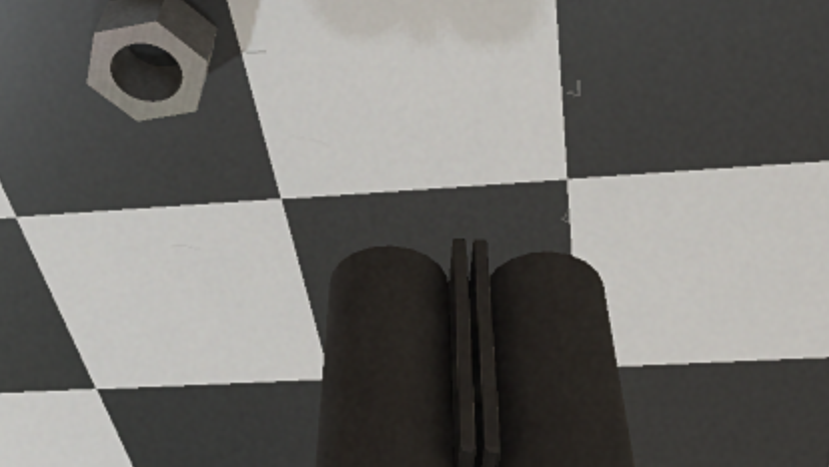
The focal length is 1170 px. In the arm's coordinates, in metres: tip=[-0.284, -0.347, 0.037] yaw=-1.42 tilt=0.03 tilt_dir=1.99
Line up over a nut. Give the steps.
Nut: pixel (141, 77)
Where the gripper would land: (464, 63)
Gap right in the picture ≈ -0.047 m
Gap up in the picture ≈ -0.003 m
Picture right, in the arm's axes = (cos(yaw), sin(yaw)) = (cos(-1.42), sin(-1.42)) = (0.150, -0.989)
Picture up, in the arm's axes = (-sin(yaw), cos(yaw)) = (0.989, 0.150)
Move = gap right × picture right + gap up × picture up = -0.047 × (0.150, -0.989) + (-0.003) × (0.989, 0.150) = (-0.010, 0.046) m
Target = tip + move = (-0.284, -0.347) + (-0.010, 0.046) = (-0.294, -0.301) m
Distance to move = √((-0.010)² + 0.046²) = 0.047 m
Lined up to begin with (within 0.02 m)? 0.047 ≥ 0.02, so no
